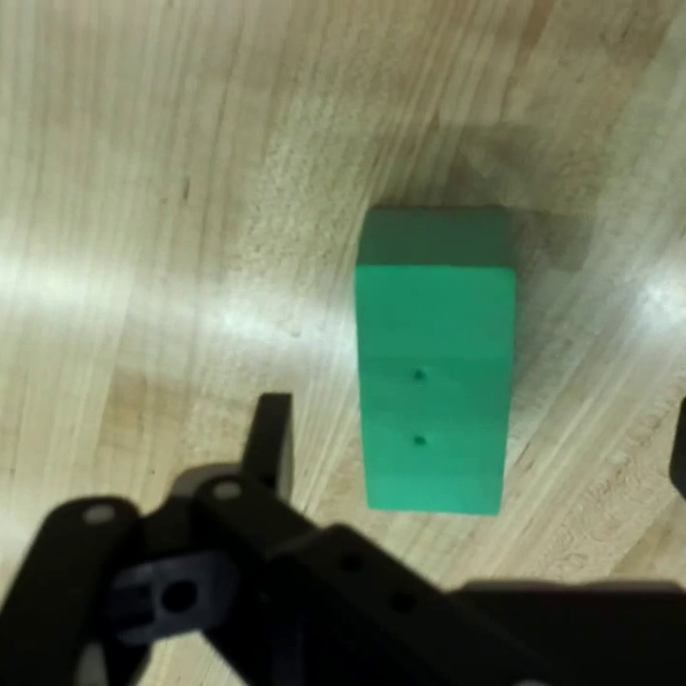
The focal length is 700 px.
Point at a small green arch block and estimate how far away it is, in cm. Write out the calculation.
Position in the image: (436, 401)
Opposite edges: (435, 210), (435, 512)
Span in the image = 512 − 210 = 302 px
Physical span ≈ 8.2 cm
Distance = focal length × physical span / span in the image = 700 × 8.2 / 302 = 19.0 cm
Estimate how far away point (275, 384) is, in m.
0.226
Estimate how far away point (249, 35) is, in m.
0.173
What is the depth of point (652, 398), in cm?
21.6
